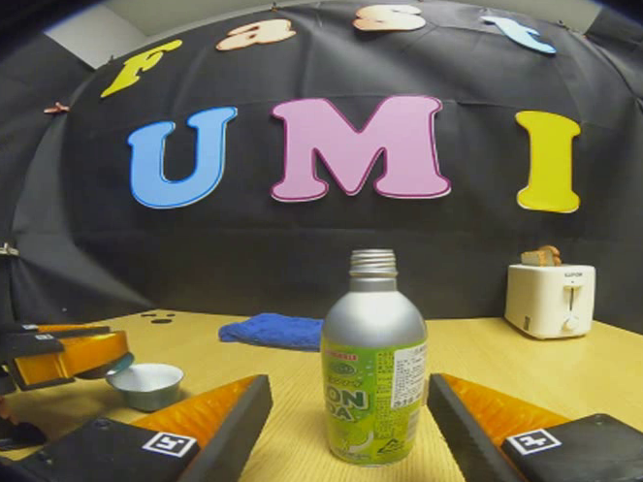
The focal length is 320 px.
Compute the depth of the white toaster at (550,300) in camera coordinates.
Depth: 433 millimeters.
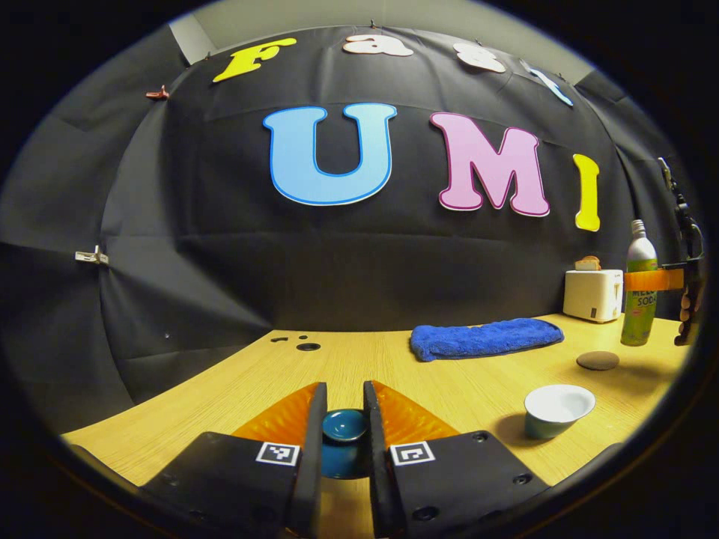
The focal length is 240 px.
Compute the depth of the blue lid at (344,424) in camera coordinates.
Depth: 95 millimeters.
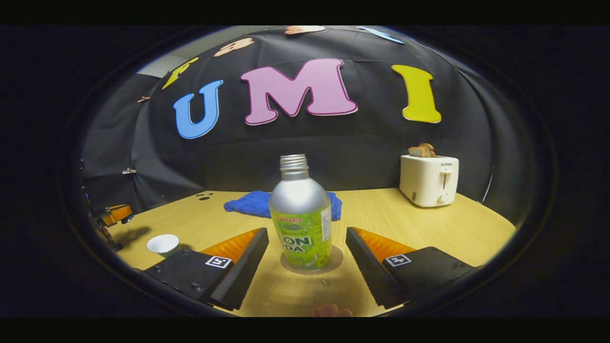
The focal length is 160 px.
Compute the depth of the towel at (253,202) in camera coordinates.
Depth: 451 millimeters.
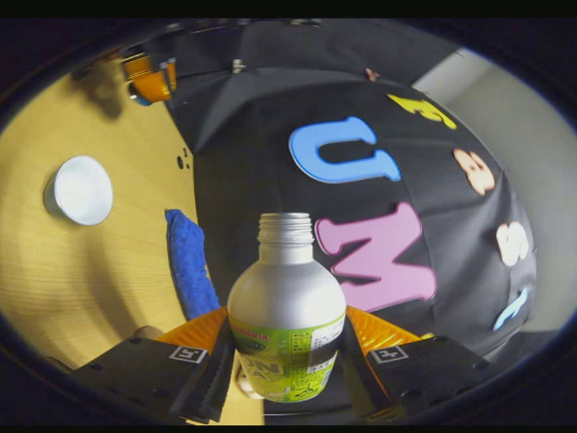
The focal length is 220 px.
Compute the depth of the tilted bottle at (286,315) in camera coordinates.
Depth: 87 millimeters.
